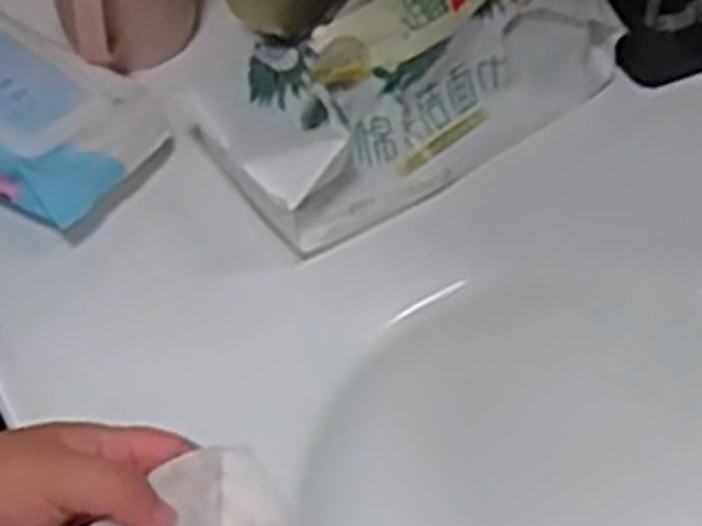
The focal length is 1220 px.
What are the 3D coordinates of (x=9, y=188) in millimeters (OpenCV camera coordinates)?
(-171, -38, 609)

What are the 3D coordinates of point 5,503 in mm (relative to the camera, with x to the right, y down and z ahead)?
(-126, 87, 449)

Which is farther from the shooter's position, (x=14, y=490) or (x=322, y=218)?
(x=322, y=218)

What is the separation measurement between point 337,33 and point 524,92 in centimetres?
15.0

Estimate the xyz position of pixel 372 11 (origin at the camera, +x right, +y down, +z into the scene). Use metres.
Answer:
(0.010, -0.121, 0.579)

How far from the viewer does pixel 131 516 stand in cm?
46.4

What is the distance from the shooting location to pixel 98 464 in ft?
1.521

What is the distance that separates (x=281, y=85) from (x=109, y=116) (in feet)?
0.338

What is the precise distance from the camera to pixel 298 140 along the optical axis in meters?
0.593

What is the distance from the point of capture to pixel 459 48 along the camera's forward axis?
2.111 ft

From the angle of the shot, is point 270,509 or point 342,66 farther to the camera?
point 342,66

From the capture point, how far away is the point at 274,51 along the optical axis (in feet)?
1.931

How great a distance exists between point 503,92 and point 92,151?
0.750 ft

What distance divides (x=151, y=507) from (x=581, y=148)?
1.154ft

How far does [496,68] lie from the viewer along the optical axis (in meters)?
0.667

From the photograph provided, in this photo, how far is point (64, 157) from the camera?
0.612 metres

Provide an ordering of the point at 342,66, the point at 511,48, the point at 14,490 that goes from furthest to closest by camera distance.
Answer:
the point at 511,48 > the point at 342,66 > the point at 14,490

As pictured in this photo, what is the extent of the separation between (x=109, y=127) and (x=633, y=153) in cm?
29.9

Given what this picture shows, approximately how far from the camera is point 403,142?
64.3 centimetres

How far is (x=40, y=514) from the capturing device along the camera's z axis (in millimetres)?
454

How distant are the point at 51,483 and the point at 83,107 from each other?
0.240 metres

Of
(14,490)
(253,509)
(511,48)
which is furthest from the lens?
(511,48)

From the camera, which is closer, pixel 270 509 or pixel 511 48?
pixel 270 509
